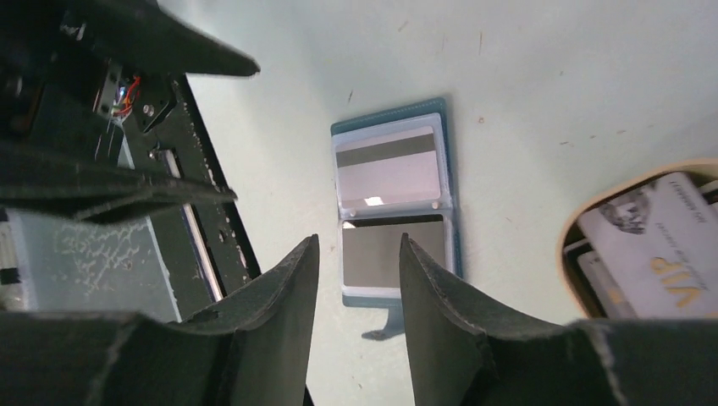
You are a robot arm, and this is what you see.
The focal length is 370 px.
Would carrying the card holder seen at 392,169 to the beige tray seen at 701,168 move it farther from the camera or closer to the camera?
Closer
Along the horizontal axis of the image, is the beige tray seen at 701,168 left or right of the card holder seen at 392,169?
Right
